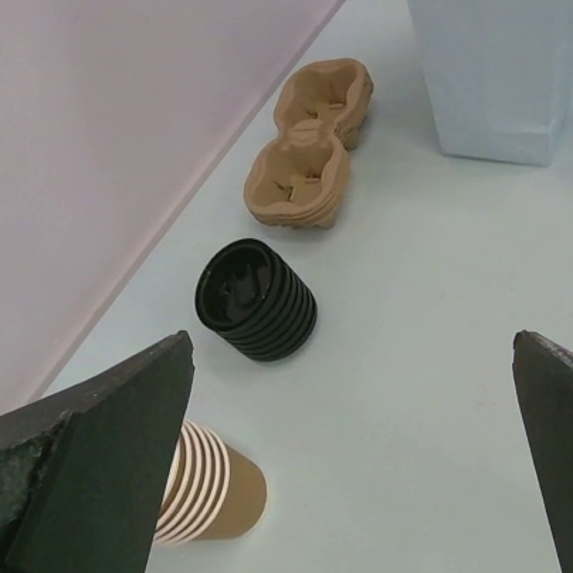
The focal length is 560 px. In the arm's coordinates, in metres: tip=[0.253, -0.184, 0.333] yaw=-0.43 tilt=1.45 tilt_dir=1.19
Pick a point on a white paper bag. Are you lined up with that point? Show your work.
White paper bag: pixel (501, 4)
Spot straight below the gripper: (514, 519)
Error right in the image: about 0.064 m, ignoring height (the point only appears left of the landing spot because of the viewpoint)
Error up in the image: about 0.318 m
Image right, in the arm's axes = (cos(yaw), sin(yaw)) = (cos(-0.43), sin(-0.43)) = (0.909, -0.417)
Image up, in the arm's axes = (-sin(yaw), cos(yaw)) = (0.417, 0.909)
Move = error right * image right + error up * image up = 0.064 * (0.909, -0.417) + 0.318 * (0.417, 0.909) = (0.191, 0.262) m
Target = tip + move = (0.253, -0.184) + (0.191, 0.262) = (0.444, 0.078) m
Length of the move = sqrt(0.191^2 + 0.262^2) = 0.324 m
Lined up (within 0.02 m)? 0.324 >= 0.02, so no
